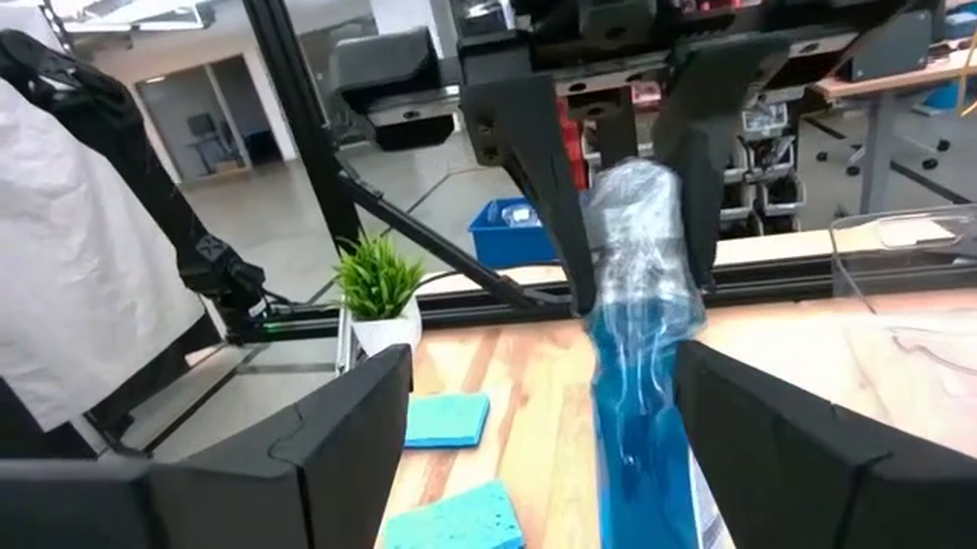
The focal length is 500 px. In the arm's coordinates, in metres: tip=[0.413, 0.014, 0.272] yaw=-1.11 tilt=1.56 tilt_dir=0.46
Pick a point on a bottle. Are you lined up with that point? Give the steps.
Bottle: pixel (641, 351)
Going straight down, the gripper lands: below the image
Gap right in the image: about 0.029 m
Gap up in the image: about 0.030 m
Image right, in the arm's axes = (cos(yaw), sin(yaw)) = (cos(-1.11), sin(-1.11)) = (0.445, -0.896)
Image up, in the arm's axes = (-sin(yaw), cos(yaw)) = (0.896, 0.445)
Move = gap right * image right + gap up * image up = 0.029 * (0.445, -0.896) + 0.030 * (0.896, 0.445) = (0.040, -0.013) m
Target = tip + move = (0.413, 0.014) + (0.040, -0.013) = (0.453, 0.001) m
Distance to move = sqrt(0.040^2 + (-0.013)^2) = 0.042 m
Lined up (within 0.02 m)? 0.042 >= 0.02, so no
